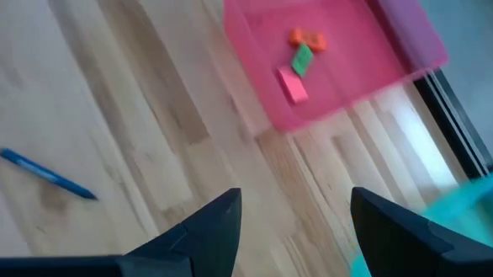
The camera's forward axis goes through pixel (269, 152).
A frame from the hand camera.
Assuming camera axes x right, y down, z forward, what's the position vector of the pink eraser with respect to the gripper fingertips, in cm?
Answer:
(1.0, -11.1, 23.6)
In the camera frame (x right, y down, z forward), what are the coordinates of the blue crayon if the origin is placed at the point where the gripper's fingertips meet? Use cm.
Answer:
(-23.2, -0.8, 13.0)
